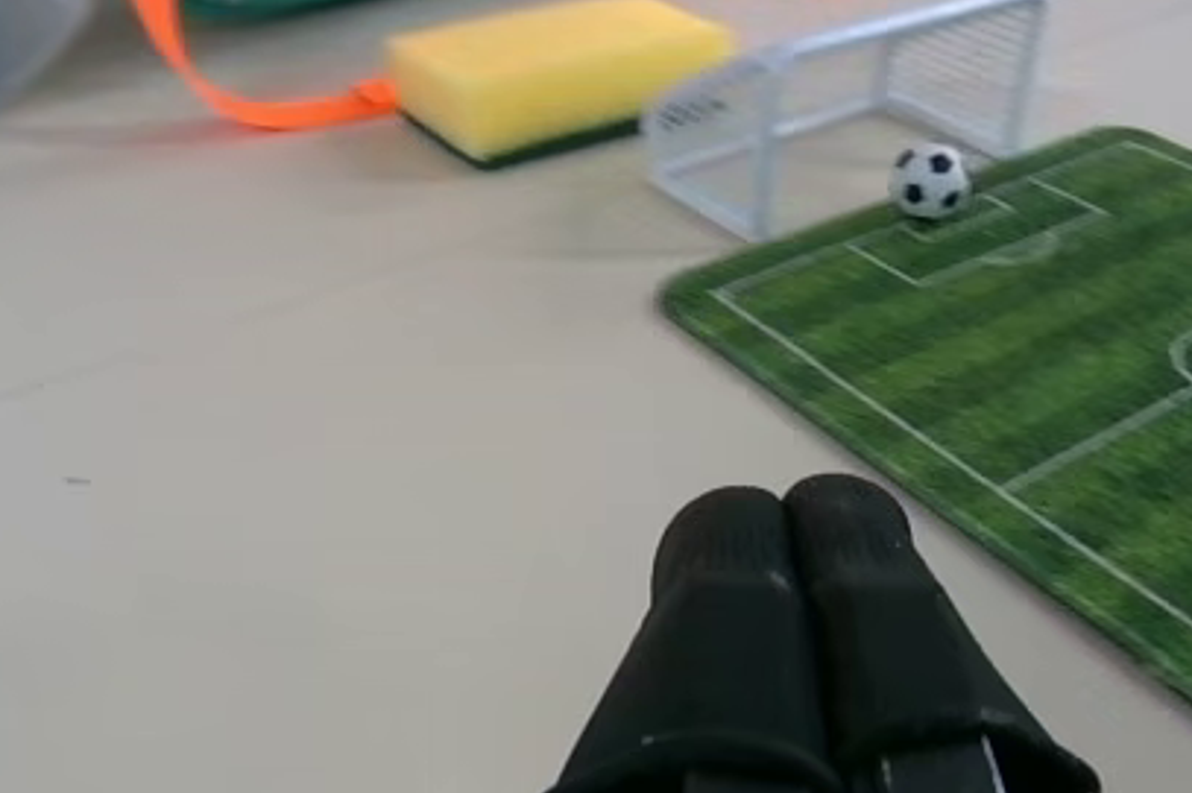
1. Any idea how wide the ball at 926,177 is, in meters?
0.022 meters
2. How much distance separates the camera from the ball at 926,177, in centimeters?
33.2 centimeters
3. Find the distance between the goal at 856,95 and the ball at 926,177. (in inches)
3.3 inches
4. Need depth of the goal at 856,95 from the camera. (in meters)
0.401 meters
